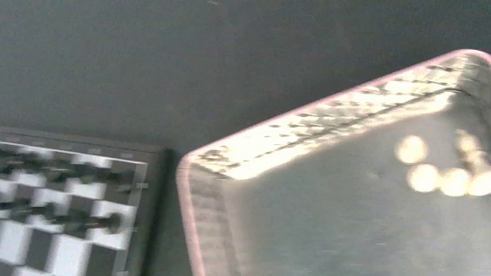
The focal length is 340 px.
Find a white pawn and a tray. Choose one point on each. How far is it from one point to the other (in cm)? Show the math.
White pawn: at (412, 149), depth: about 20.3 cm
Tray: at (303, 212), depth: about 21.8 cm
Gap across the image: about 7.5 cm
Depth gap = 21.8 - 20.3 = 1.5 cm
Total distance = sqrt(gap across the image^2 + depth gap^2) = sqrt(7.5^2 + 1.5^2) = 7.6 cm
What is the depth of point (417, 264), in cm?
19.3
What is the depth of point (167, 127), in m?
0.263
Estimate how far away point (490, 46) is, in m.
0.201
